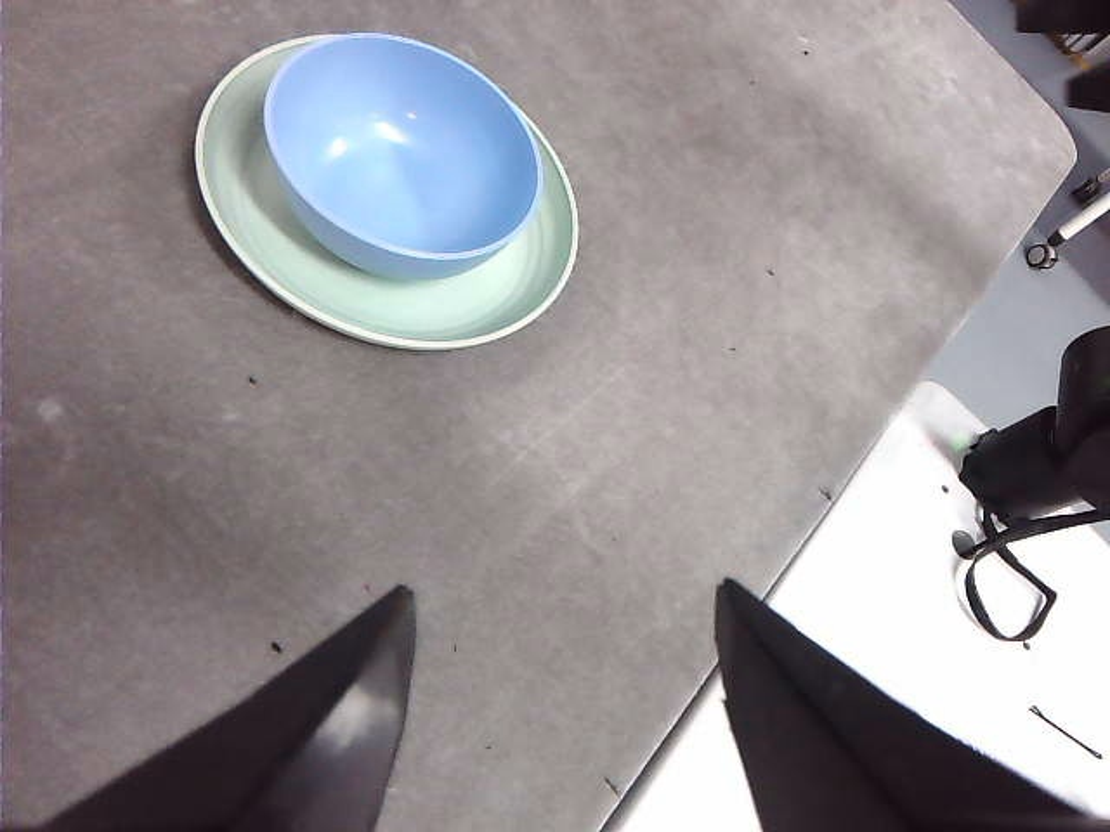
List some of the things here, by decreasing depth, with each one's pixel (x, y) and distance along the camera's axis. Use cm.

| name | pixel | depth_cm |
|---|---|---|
| blue bowl | [399, 156] | 43.7 |
| light green plate | [241, 191] | 39.3 |

